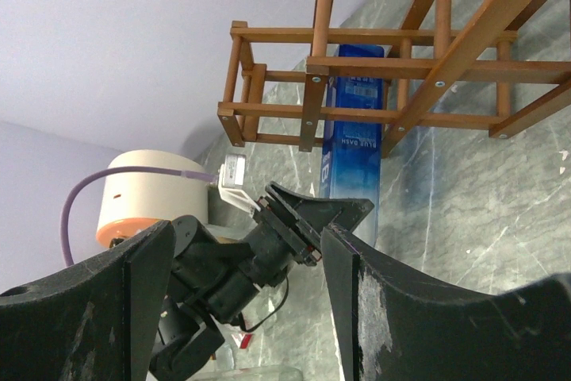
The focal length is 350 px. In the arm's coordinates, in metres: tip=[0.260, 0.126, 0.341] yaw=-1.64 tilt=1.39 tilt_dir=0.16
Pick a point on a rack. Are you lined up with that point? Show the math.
Rack: at (410, 75)
Spot straight below the gripper: (522, 291)
Gap right in the picture ≈ 0.013 m, ignoring height (the point only appears left of the landing spot because of the viewpoint)
Gap up in the picture ≈ 0.165 m
Picture right, in the arm's axes = (cos(yaw), sin(yaw)) = (cos(-1.64), sin(-1.64)) = (-0.069, -0.998)
Picture up, in the arm's axes = (-sin(yaw), cos(yaw)) = (0.998, -0.069)
Move = gap right × picture right + gap up × picture up = 0.013 × (-0.069, -0.998) + 0.165 × (0.998, -0.069) = (0.164, -0.024) m
Goal = tip + move = (0.260, 0.126) + (0.164, -0.024) = (0.424, 0.102) m
Length of the move = √(0.164² + (-0.024)²) = 0.166 m
Lined up (within 0.02 m)? 0.166 ≥ 0.02, so no
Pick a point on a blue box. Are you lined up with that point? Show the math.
Blue box: at (352, 143)
Spot straight below the gripper: (522, 291)
Gap right in the picture ≈ -0.106 m
Gap up in the picture ≈ 0.181 m
Picture right, in the arm's axes = (cos(yaw), sin(yaw)) = (cos(-1.64), sin(-1.64)) = (-0.069, -0.998)
Picture up, in the arm's axes = (-sin(yaw), cos(yaw)) = (0.998, -0.069)
Move = gap right × picture right + gap up × picture up = -0.106 × (-0.069, -0.998) + 0.181 × (0.998, -0.069) = (0.188, 0.093) m
Goal = tip + move = (0.260, 0.126) + (0.188, 0.093) = (0.448, 0.219) m
Length of the move = √(0.188² + 0.093²) = 0.210 m
Lined up (within 0.02 m)? 0.210 ≥ 0.02, so no
